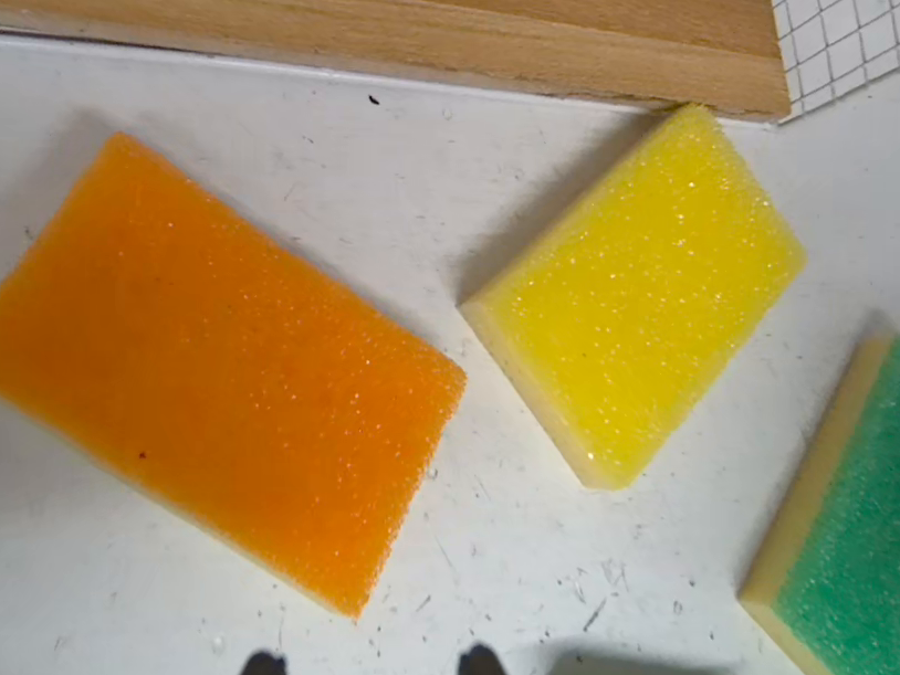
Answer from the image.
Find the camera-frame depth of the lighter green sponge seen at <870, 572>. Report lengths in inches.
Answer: approximately 9.7 in
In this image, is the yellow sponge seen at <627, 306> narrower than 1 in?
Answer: no
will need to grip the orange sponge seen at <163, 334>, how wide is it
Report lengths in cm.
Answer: approximately 6.7 cm
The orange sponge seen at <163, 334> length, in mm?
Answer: approximately 114 mm
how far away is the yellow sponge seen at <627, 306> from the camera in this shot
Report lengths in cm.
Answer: approximately 23.5 cm
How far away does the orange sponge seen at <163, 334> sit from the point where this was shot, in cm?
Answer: approximately 18.9 cm
